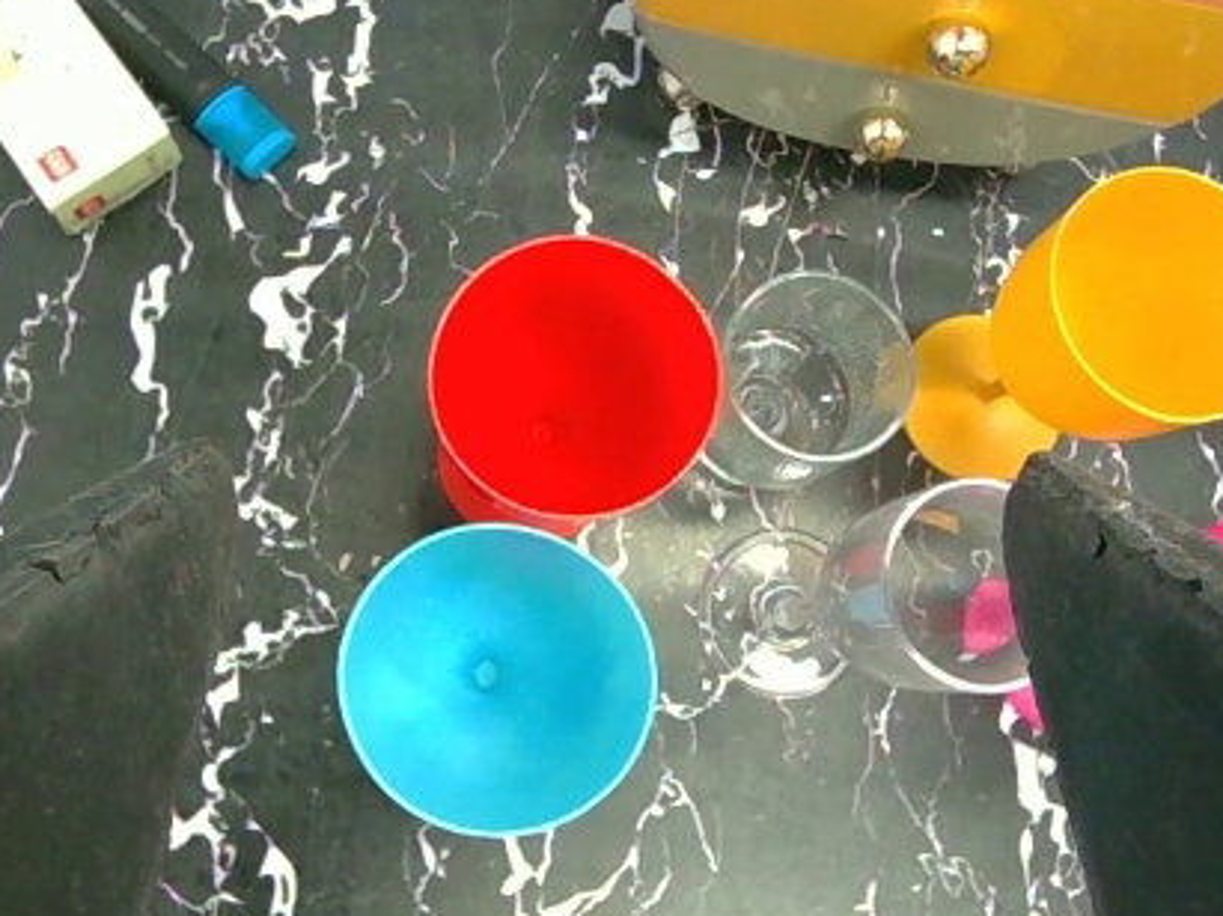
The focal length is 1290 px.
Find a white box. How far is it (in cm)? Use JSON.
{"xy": [52, 90], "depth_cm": 50.0}
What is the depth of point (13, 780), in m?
0.10
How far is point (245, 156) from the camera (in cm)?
52.6
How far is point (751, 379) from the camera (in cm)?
53.3
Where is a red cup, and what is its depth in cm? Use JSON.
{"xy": [578, 355], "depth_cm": 43.3}
